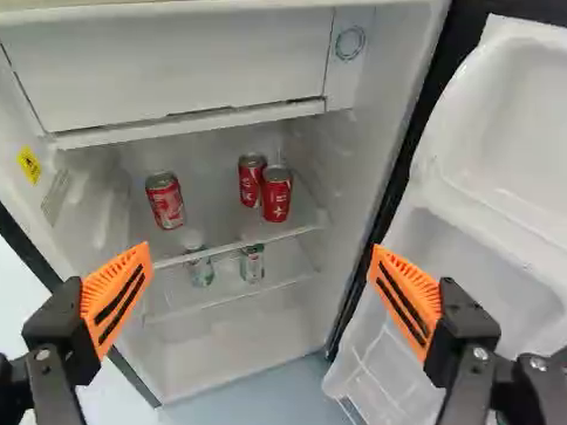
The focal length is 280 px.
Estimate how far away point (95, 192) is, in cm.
44.6
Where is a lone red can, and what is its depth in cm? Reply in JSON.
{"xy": [165, 200], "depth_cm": 49.5}
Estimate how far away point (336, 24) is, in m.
0.320
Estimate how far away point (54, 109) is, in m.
0.284
